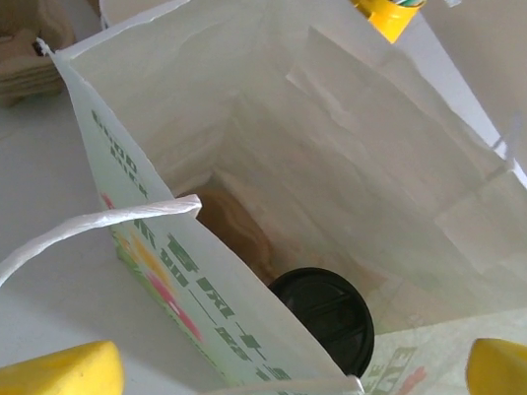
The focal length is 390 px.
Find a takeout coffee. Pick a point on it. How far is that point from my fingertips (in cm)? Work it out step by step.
Where the fingertips would meet: at (293, 360), depth ~ 9.4 cm
Takeout coffee: at (325, 318), depth ~ 26.4 cm
Ahead = object depth - fingertip depth = 26.4 - 9.4 = 17.0 cm
Right of the fingertips ~ 2.5 cm
Down from the fingertips ~ 3.5 cm
Straight-line distance = sqrt(ahead**2 + right**2 + down**2) = sqrt(17.0**2 + 2.5**2 + 3.5**2) = 17.5 cm
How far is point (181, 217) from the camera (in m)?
0.12
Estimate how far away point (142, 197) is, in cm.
15.3
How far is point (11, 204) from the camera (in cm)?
33.9
